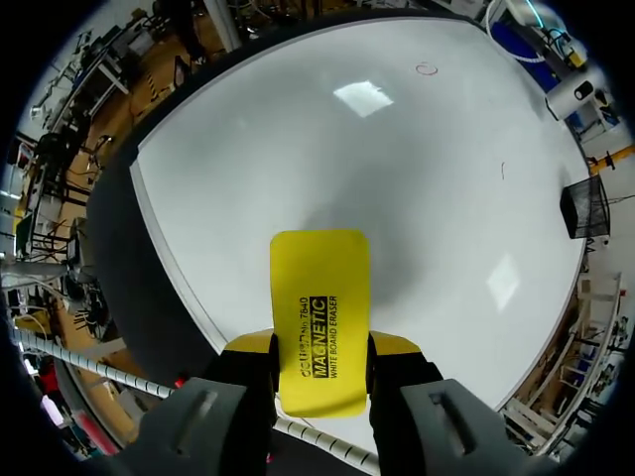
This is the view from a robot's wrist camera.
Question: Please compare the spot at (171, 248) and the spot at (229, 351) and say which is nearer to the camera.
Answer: spot at (229, 351)

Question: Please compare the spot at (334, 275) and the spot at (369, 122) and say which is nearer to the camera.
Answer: spot at (334, 275)

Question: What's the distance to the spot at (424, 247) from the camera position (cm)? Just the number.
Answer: 15.9

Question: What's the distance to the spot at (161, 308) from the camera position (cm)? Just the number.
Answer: 15.8

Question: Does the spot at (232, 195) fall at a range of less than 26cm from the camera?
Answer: Yep.

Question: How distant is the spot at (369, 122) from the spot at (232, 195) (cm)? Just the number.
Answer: 14.1

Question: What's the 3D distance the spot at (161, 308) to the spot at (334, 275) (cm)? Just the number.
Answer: 18.9

